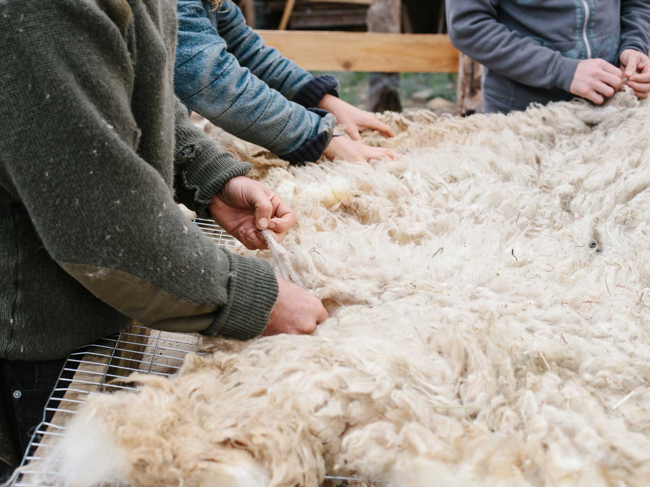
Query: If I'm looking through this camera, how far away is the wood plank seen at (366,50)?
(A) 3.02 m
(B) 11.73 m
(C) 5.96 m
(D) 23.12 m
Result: (A) 3.02 m
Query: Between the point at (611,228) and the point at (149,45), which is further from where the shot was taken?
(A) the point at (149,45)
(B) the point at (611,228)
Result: (B) the point at (611,228)
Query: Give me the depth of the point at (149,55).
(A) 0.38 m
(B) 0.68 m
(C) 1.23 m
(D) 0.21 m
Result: (C) 1.23 m
